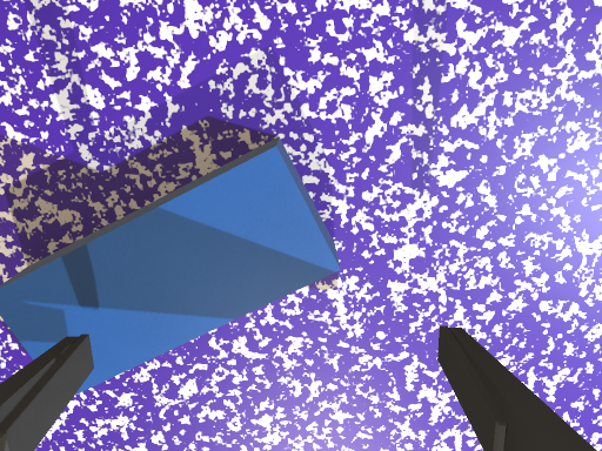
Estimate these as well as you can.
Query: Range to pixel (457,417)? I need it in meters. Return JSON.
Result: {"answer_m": 0.167}
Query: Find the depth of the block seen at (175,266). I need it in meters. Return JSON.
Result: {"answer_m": 0.128}
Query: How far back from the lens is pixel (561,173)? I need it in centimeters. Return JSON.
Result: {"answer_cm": 14.4}
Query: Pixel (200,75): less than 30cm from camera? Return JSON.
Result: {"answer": true}
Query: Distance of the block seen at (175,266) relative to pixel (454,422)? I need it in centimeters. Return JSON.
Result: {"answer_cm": 10.9}
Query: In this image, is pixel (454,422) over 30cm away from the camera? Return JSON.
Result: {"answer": false}
